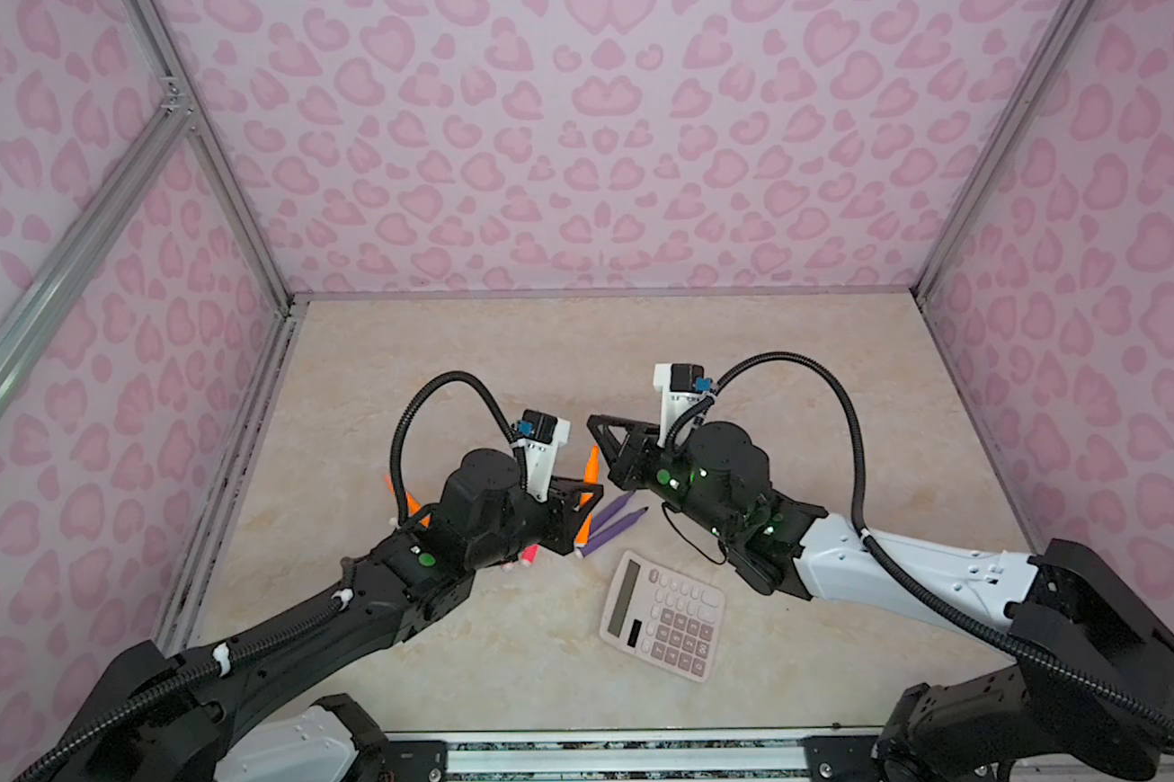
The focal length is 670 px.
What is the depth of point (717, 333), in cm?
117.8
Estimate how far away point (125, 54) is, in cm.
85.1
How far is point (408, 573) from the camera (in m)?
0.59
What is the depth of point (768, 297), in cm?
124.1
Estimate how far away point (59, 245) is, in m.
0.74
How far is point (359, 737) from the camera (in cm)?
64.5
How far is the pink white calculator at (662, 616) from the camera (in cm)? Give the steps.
Edges: (606, 592), (718, 639)
Actual size ≈ 15.1 cm
Size in the image = √((718 − 606)² + (639 − 592)²) = 121 px
Distance = focal length × actual size / size in the image = 670 × 15.1 / 121 = 83.6 cm
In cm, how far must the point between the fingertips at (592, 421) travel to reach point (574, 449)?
7.6
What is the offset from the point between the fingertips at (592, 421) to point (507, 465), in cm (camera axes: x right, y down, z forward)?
-8.7, 2.6, -15.1
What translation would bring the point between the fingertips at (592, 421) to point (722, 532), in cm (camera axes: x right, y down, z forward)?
12.2, 9.6, -13.2
